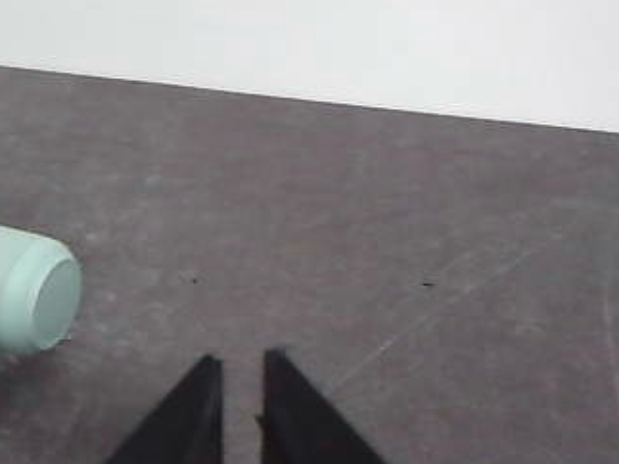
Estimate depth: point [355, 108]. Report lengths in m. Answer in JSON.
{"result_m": 0.743}

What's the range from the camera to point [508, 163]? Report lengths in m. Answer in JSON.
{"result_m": 0.665}

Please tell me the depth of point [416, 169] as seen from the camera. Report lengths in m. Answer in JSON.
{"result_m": 0.631}

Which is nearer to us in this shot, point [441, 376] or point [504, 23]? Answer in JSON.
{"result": "point [441, 376]"}

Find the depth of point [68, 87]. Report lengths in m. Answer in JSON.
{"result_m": 0.703}

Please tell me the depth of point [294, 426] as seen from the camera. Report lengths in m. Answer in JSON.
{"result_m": 0.099}

